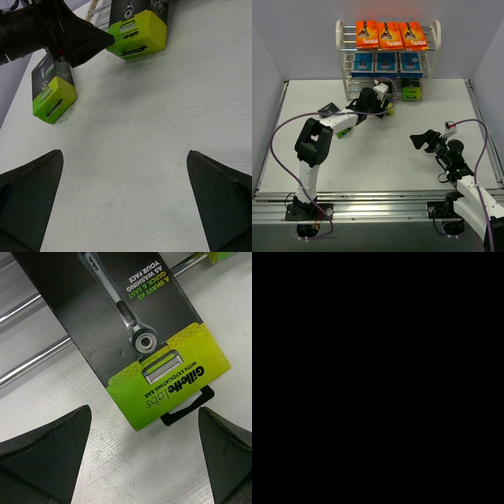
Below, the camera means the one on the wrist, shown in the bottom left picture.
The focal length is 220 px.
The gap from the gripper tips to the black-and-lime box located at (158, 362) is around 44 millimeters.
